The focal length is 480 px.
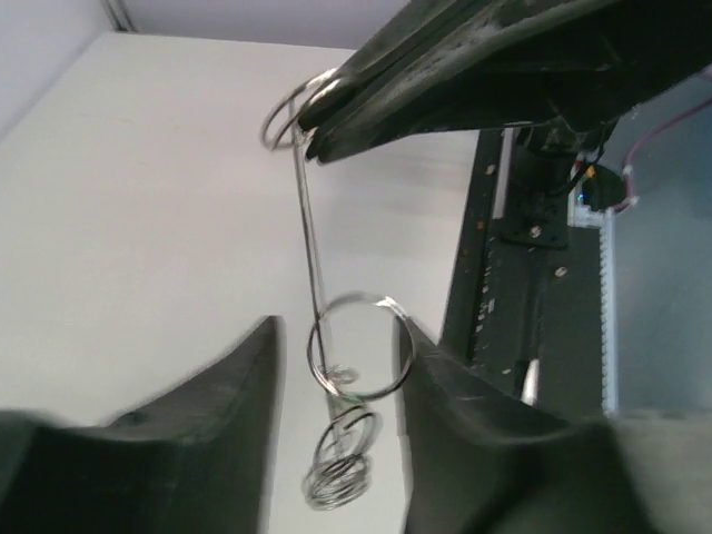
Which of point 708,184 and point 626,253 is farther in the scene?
point 708,184

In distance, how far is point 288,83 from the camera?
2.415 ft

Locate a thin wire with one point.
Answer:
[312, 235]

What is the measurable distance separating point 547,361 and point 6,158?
2.564ft

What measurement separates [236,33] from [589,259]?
2.365 feet

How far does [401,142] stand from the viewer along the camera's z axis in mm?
646

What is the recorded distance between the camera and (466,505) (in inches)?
2.39

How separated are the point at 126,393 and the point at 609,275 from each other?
1.686 ft

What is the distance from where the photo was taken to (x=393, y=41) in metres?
0.10

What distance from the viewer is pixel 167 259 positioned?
0.57 meters

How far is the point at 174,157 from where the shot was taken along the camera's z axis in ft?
2.18

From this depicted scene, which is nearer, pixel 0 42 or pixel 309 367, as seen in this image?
pixel 309 367

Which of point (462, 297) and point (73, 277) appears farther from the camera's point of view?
point (73, 277)

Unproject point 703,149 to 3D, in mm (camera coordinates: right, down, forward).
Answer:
(428, -145, 596)

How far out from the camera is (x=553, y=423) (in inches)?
2.80

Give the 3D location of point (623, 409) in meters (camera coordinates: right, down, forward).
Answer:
(0.239, 0.128, 0.431)

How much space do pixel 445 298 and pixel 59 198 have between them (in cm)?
52.9

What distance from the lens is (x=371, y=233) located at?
1.861 feet
